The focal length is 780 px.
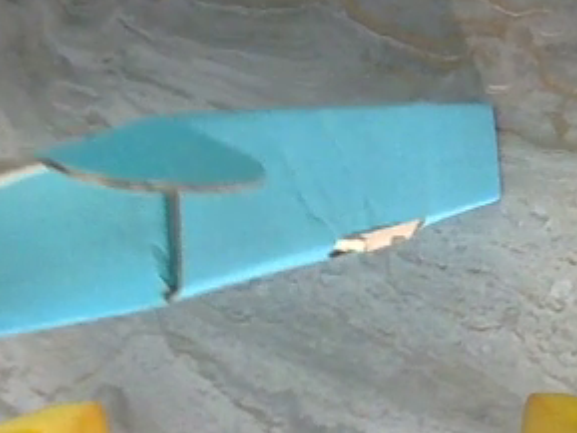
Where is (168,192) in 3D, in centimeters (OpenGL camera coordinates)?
(-1.9, 0.4, -12.8)

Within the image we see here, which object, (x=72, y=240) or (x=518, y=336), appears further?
(x=518, y=336)

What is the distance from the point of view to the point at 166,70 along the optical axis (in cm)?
30.6

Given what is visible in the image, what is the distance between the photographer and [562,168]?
0.21 meters

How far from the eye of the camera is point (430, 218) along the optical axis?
193mm

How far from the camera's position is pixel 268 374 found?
0.28 metres

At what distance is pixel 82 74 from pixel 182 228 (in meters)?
0.23

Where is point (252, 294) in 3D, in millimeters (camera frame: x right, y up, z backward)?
(-13, -27, -285)

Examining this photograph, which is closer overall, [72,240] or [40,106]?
[72,240]

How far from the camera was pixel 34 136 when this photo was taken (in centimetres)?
36.1

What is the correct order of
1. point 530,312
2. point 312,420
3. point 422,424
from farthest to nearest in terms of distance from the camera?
point 312,420 → point 422,424 → point 530,312

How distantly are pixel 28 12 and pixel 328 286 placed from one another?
0.20 metres

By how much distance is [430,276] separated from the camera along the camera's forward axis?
0.787ft

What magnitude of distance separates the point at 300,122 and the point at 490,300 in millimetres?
101

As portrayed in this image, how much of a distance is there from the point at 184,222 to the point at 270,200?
22mm

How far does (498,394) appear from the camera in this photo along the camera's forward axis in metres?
0.23

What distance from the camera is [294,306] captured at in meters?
0.27
